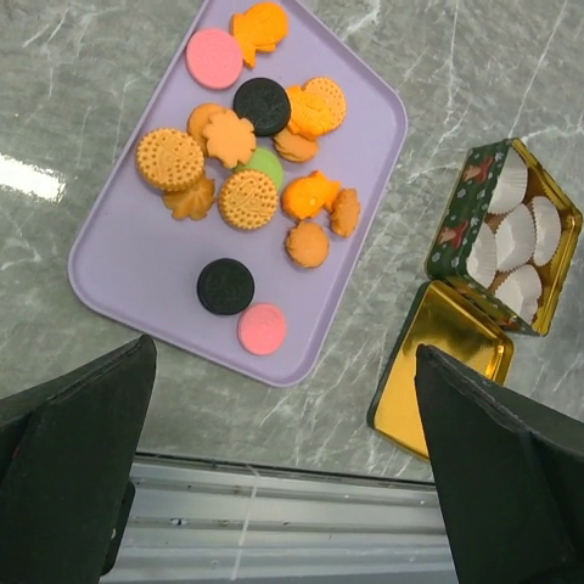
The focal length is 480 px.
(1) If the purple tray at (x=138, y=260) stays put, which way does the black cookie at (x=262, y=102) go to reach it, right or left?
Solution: left
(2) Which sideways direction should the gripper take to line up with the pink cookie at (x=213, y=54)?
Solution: left
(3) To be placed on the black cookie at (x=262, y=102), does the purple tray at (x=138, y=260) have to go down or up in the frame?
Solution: up
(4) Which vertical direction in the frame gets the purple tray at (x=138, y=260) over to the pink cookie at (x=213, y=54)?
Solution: up
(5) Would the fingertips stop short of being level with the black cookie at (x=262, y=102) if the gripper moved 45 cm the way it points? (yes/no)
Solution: no
